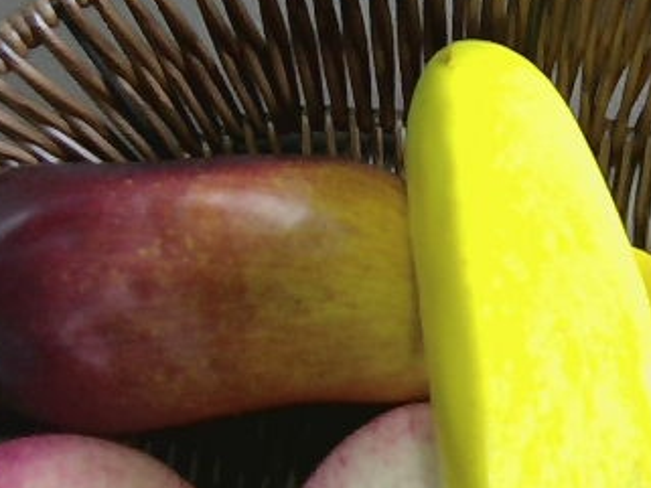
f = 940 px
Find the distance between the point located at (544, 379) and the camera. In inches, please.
Close to 5.5 inches.

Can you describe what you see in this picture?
I see a close-up of a brown woven basket holding a large dark red and yellowish-green item that looks like an eggplant or mango, a bright yellow elongated item leaning beside it, and parts of two pale pinkish rounded items at the bottom.

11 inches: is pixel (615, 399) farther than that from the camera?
nope

